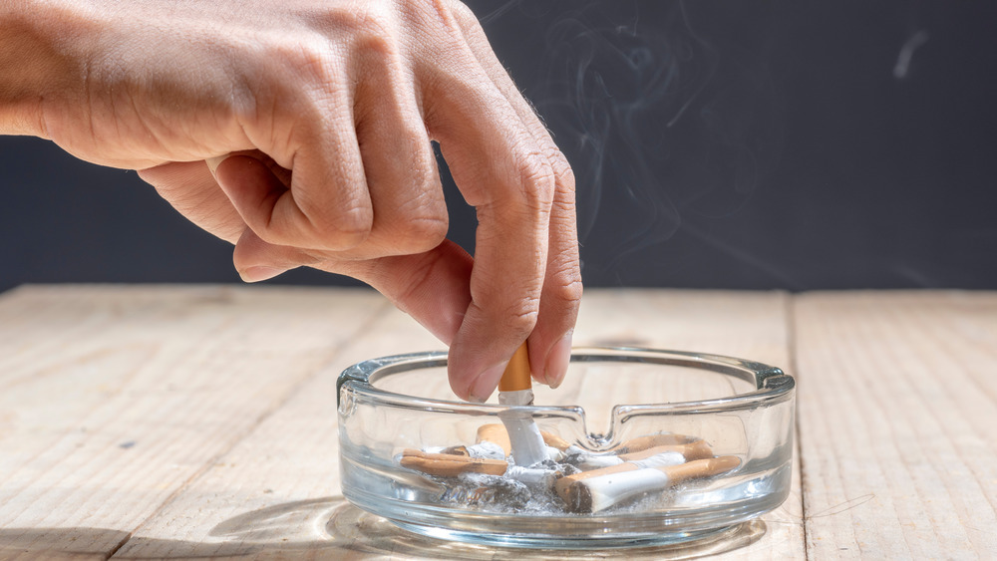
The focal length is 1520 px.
how far is the clear glass ashtray at (593, 439) from the spot at pixel (475, 467) in real life
Round it. Reply in plain English.

Somewhere around 4cm.

The ashtray rim at (711, 362) from the cigarette butt at (632, 481), distance? Round it. Reply in plain English.

Around 7cm.

Which of the ashtray rim at (711, 362) or the cigarette butt at (632, 481) is the shorter distance from the camera? Reply in plain English.

The cigarette butt, by the look of it.

What is the distance between the camera and the clear glass ashtray at (593, 439)? Round it. Reply in plain English.

Its depth is about 36cm.

Give an estimate of the distance between the spot at pixel (333, 121) and the spot at pixel (320, 162). Round it. Reply in plain English.

Estimated: 1cm.

please estimate depth for the spot at pixel (475, 467)
Round it. Reply in plain English.

34cm from the camera.

What depth would a depth sensor at the camera report for the spot at pixel (333, 121)? Round it. Reply in plain English.

Approximately 32cm.

